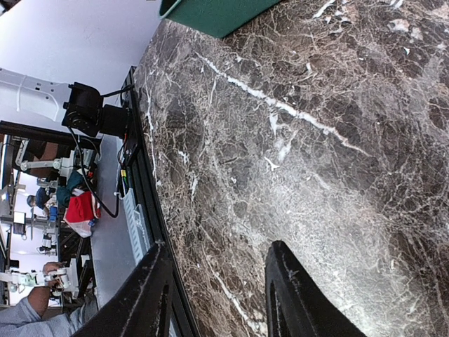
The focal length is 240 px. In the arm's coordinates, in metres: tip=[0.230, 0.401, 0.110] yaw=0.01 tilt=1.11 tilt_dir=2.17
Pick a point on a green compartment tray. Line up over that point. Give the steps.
Green compartment tray: at (215, 17)
Where the gripper would land: (331, 237)
Offset right in the image ≈ -0.078 m
Offset up in the image ≈ 0.228 m
Image right, in the arm's axes = (cos(yaw), sin(yaw)) = (cos(0.01), sin(0.01)) = (1.000, 0.010)
Image up, in the arm's axes = (-sin(yaw), cos(yaw)) = (-0.010, 1.000)
Move = offset right × image right + offset up × image up = -0.078 × (1.000, 0.010) + 0.228 × (-0.010, 1.000) = (-0.080, 0.227) m
Target = tip + move = (0.230, 0.401) + (-0.080, 0.227) = (0.150, 0.628) m
Length of the move = √((-0.080)² + 0.227²) = 0.241 m
Already lined up (within 0.02 m)? 0.241 ≥ 0.02, so no
